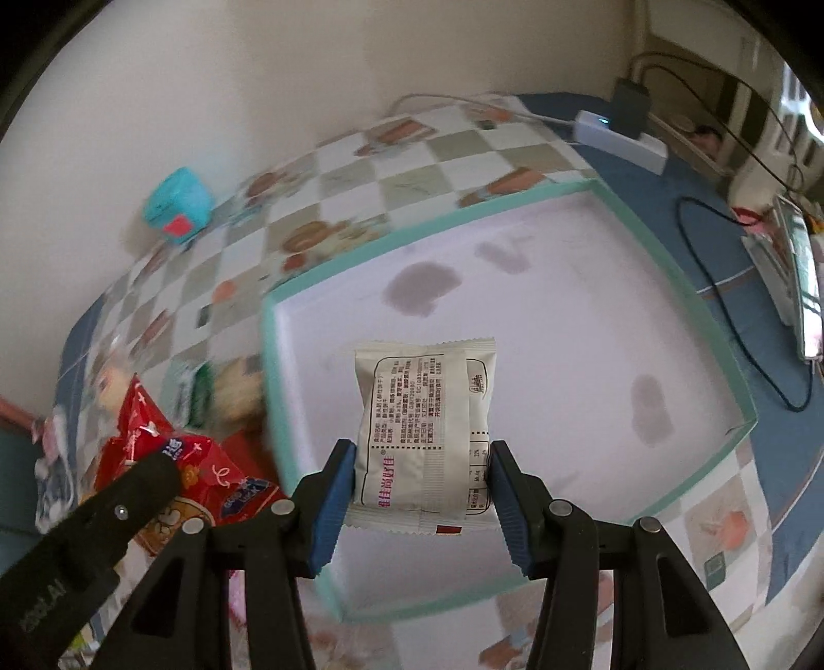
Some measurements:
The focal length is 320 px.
Query: What is the true 3D distance from the power strip seen at <648, 152> to the white packet seen at <418, 464>? Measure in cm. Number only.
Result: 39.4
Query: Of the two, the power strip and the white packet, which one is farther back?
Result: power strip
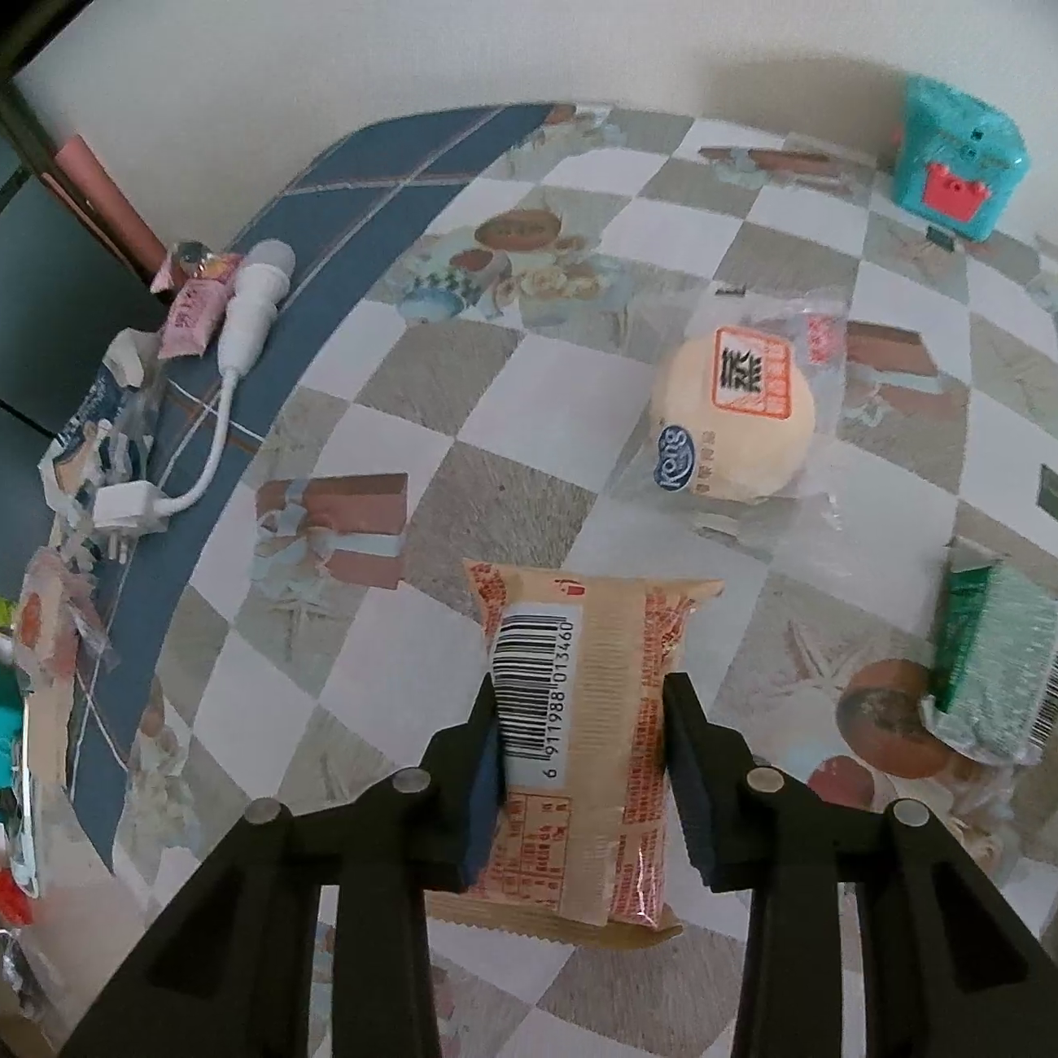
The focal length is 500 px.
Query: What is the true 3D distance from the long orange barcoded snack packet seen at <581, 652> to the barcode seen at <531, 666>? Measure in cm. Number only.
Result: 1.1
